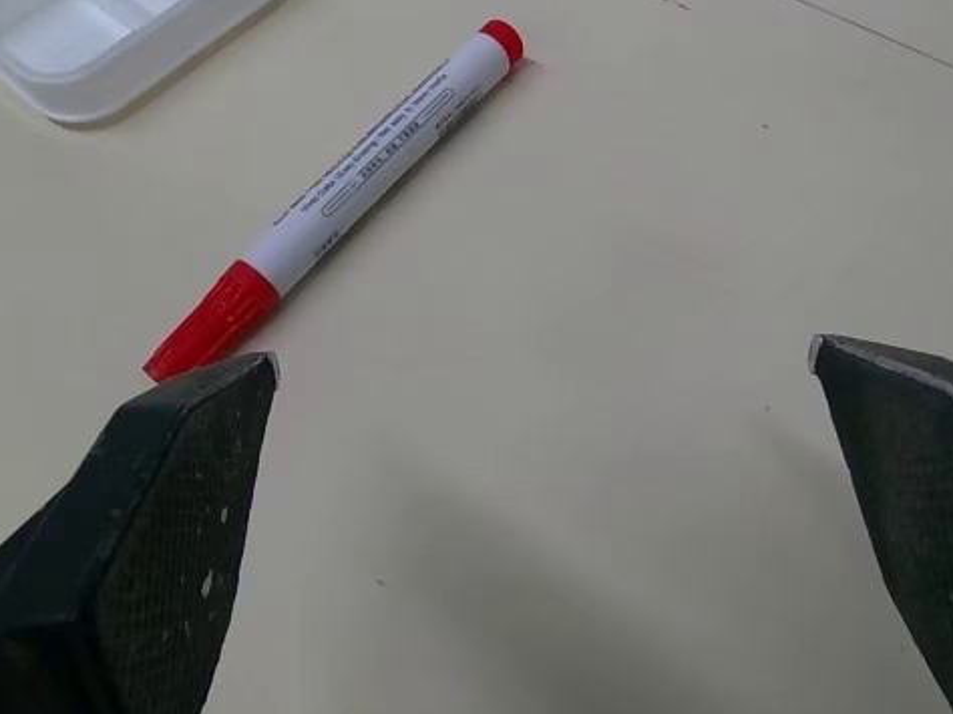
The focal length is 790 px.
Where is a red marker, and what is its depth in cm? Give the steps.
Pixel: (324, 214)
Edge pixels: (315, 185), (352, 222)
Size in pixels = sqrt((352 - 315)^2 + (222 - 185)^2) = 52 px
True size: about 1.2 cm
Distance = focal length * true size / size in pixels = 790 * 1.2 / 52 = 18.2 cm
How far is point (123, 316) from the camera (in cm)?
18.3
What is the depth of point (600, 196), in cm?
19.5
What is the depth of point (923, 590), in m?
0.079
